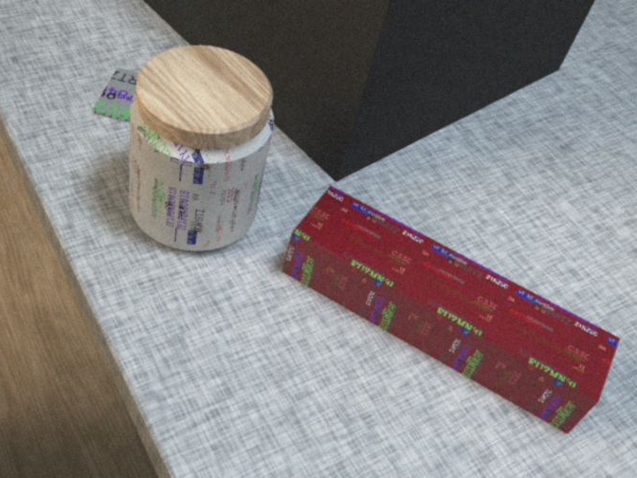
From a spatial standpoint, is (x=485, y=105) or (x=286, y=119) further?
(x=485, y=105)

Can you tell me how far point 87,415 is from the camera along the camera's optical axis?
1.292 meters

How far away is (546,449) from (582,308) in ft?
0.356

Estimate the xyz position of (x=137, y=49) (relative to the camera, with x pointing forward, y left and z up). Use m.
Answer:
(0.582, 0.137, 0.144)

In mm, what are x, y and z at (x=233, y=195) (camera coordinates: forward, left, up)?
(433, 48, 24)

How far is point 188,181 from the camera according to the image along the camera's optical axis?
41.5 cm

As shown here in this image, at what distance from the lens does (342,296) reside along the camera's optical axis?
45.4 cm

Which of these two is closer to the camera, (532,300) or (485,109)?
(532,300)

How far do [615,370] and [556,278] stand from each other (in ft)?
0.229

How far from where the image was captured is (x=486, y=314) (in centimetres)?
42.7

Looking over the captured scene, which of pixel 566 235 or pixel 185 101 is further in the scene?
pixel 566 235

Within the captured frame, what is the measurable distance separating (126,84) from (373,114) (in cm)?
18.5

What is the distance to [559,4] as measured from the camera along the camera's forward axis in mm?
578

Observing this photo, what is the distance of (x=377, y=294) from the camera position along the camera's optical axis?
0.438 meters

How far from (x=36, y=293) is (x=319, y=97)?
42.67 inches

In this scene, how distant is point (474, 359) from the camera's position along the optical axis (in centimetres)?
43.2

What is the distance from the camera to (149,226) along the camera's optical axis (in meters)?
0.453
